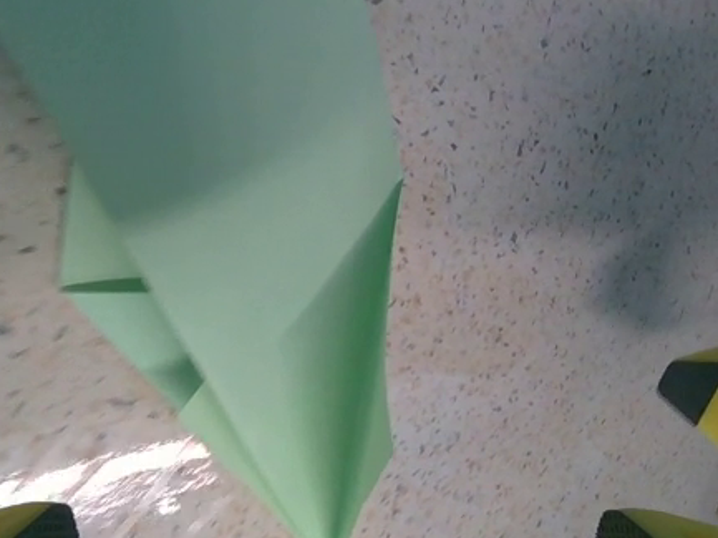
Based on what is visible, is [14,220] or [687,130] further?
[687,130]

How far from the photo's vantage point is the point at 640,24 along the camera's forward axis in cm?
26.6

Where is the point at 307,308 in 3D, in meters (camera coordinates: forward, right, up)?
(0.163, -0.013, -0.010)

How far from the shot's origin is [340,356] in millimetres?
178

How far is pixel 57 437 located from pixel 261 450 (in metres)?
0.049

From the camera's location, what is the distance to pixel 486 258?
233 millimetres

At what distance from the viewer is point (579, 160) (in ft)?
0.846

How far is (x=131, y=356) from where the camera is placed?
15.2cm

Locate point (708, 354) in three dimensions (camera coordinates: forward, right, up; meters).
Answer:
(0.260, 0.138, -0.034)

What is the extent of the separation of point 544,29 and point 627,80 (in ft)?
0.200

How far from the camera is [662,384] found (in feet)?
0.844

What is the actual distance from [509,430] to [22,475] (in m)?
0.188

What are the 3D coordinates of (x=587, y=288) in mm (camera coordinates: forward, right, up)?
(282, 98, -8)

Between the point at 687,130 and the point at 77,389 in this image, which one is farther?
the point at 687,130

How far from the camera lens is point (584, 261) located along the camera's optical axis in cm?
27.6

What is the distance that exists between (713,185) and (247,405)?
0.961ft

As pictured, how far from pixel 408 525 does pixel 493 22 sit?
0.579 feet

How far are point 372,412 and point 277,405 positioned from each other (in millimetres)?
39

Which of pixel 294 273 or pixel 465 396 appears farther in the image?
pixel 465 396

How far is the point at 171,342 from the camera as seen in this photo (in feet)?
0.519

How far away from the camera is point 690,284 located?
13.81 inches

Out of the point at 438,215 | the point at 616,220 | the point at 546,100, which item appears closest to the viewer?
the point at 438,215

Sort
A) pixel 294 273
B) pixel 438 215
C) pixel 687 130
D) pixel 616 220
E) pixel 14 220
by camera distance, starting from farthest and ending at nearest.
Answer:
pixel 687 130, pixel 616 220, pixel 438 215, pixel 294 273, pixel 14 220
